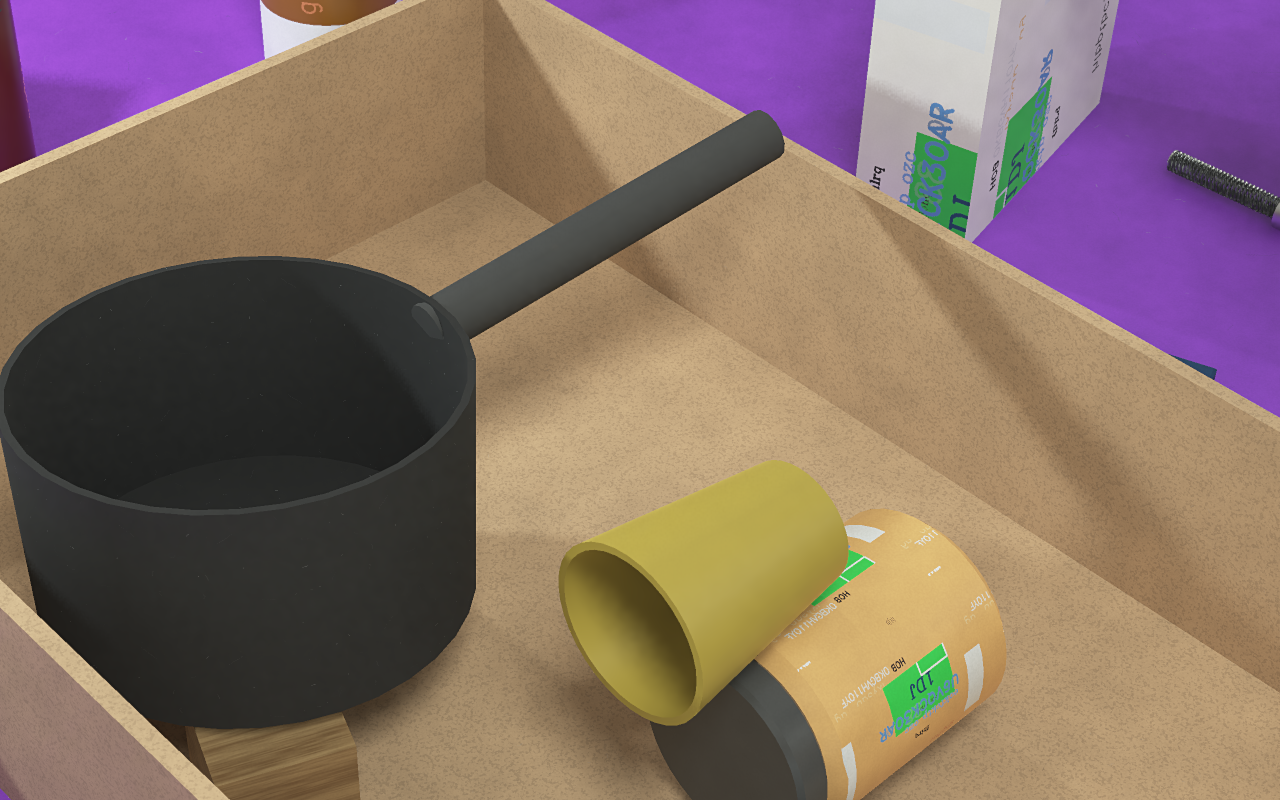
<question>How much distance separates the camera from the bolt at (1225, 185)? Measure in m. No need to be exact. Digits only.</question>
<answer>1.14</answer>
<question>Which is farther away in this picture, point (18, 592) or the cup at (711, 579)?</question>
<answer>point (18, 592)</answer>
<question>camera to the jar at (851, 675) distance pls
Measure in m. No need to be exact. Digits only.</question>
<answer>0.78</answer>
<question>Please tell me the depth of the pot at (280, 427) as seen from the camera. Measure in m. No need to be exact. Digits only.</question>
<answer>0.91</answer>
